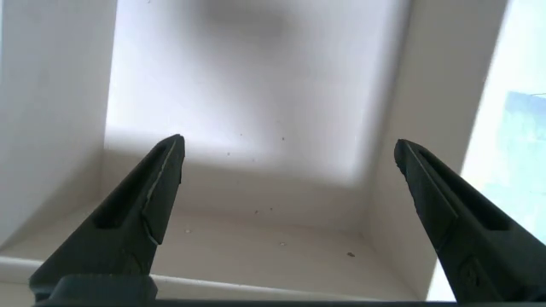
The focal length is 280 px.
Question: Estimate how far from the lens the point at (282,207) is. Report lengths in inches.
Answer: Roughly 13.7 inches

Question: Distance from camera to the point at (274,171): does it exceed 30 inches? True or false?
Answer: False

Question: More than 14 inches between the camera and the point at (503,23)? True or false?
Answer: False

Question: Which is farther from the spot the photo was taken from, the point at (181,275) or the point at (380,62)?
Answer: The point at (380,62)

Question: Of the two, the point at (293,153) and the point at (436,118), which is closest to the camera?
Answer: The point at (436,118)

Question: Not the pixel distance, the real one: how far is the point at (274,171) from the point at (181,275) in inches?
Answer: Roughly 6.4 inches

